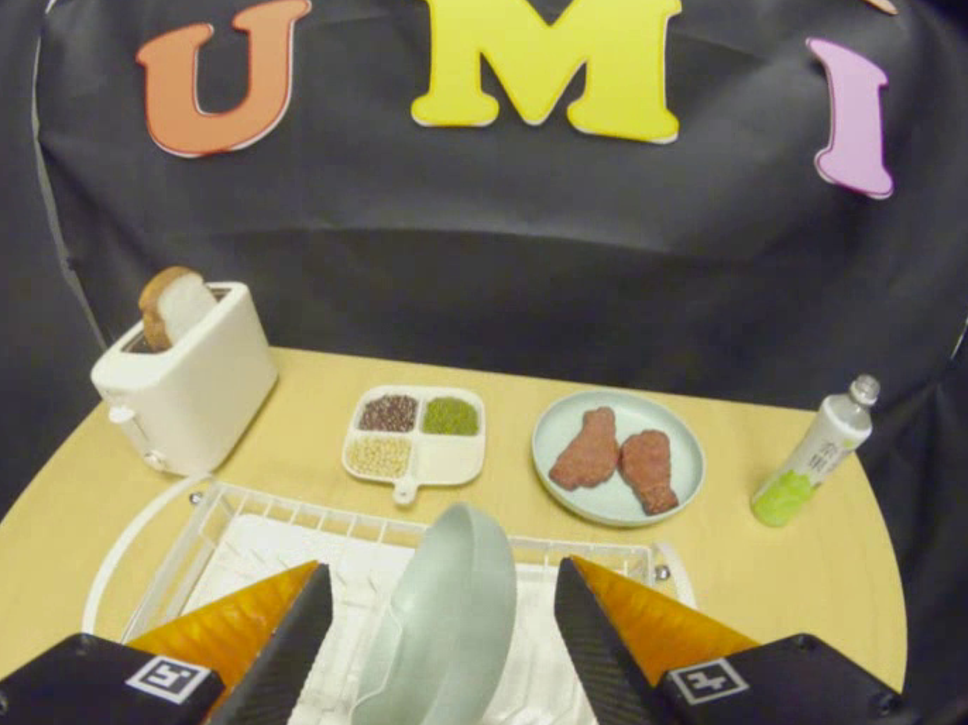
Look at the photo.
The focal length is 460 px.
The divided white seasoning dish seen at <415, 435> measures 15.9 cm across.
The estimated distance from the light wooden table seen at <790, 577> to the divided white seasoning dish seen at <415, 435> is 47.8 cm.
